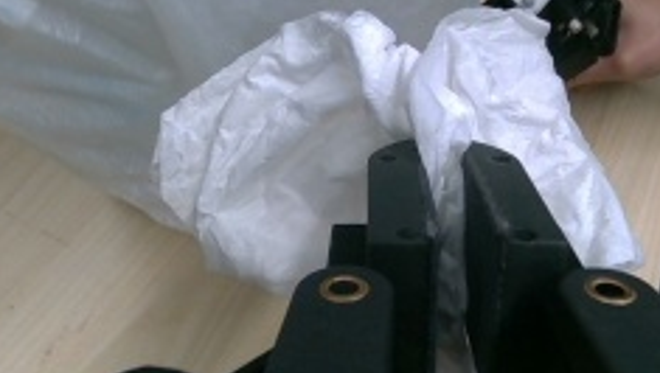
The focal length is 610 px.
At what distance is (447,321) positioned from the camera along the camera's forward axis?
0.099 metres

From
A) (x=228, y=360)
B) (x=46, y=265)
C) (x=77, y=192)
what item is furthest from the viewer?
(x=77, y=192)

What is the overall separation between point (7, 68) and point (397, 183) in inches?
6.14

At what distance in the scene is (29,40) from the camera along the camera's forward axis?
7.31 inches

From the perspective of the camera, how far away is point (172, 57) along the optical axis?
0.629 ft

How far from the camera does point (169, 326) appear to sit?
1.110 ft

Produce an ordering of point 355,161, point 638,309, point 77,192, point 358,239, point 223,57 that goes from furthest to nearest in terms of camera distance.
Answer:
point 77,192 > point 223,57 > point 355,161 > point 358,239 > point 638,309

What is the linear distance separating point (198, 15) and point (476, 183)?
0.114 metres

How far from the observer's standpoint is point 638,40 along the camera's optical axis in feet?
1.167

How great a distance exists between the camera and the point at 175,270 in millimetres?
355

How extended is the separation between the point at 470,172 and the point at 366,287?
3.3 cm

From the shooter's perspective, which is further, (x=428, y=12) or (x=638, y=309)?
(x=428, y=12)

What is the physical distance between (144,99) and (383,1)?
84 mm

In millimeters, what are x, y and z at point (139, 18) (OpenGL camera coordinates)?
(-56, 50, -183)

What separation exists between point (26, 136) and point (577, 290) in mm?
201

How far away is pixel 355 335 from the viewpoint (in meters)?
0.064

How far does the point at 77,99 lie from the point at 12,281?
18.6cm

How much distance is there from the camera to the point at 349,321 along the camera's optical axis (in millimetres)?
66

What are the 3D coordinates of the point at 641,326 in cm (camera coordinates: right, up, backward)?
(3.3, -1.5, -6.2)

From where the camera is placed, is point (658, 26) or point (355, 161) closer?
point (355, 161)

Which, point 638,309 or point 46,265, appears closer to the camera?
point 638,309

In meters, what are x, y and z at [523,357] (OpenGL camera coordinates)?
(0.026, -0.023, -0.080)

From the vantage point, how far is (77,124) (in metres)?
0.211
